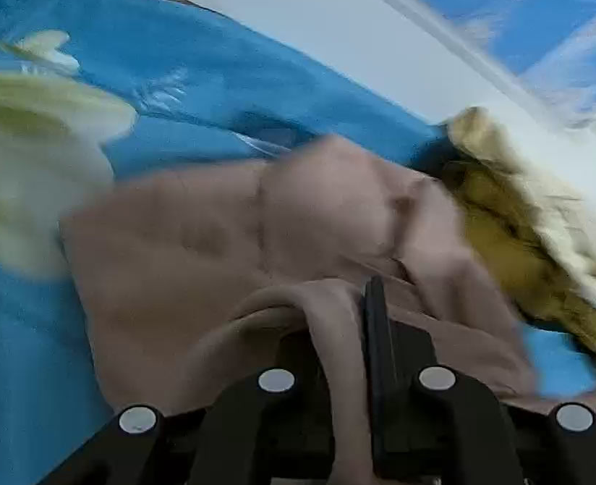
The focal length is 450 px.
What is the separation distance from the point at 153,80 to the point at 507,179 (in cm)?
34.2

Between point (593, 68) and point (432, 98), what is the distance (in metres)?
0.18

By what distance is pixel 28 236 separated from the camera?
22.3cm

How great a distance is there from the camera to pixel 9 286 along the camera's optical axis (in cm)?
20.6

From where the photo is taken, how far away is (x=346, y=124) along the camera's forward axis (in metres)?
0.43

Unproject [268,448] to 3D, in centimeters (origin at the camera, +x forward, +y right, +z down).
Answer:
(7.4, -0.6, 3.7)

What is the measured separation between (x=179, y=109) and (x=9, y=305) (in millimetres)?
217

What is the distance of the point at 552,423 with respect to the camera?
0.213 feet

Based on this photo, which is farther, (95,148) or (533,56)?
(533,56)

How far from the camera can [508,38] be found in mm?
343

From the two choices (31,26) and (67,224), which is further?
(31,26)

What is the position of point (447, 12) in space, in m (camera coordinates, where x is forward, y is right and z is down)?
(0.323, 0.123, -0.191)

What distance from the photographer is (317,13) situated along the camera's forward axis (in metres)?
0.34

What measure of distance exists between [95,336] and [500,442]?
0.637 ft

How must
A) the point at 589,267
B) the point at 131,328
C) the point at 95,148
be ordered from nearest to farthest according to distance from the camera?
the point at 131,328
the point at 95,148
the point at 589,267

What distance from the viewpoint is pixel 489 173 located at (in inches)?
16.55

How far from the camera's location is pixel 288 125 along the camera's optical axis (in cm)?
40.0

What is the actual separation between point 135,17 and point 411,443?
0.35 m

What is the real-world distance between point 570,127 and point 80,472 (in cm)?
56.3

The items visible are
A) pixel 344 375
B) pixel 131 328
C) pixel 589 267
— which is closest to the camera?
pixel 344 375

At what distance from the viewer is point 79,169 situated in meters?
0.26

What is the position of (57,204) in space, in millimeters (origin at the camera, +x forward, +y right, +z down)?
(242, -146, -18)

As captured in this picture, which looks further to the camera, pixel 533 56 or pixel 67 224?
pixel 533 56
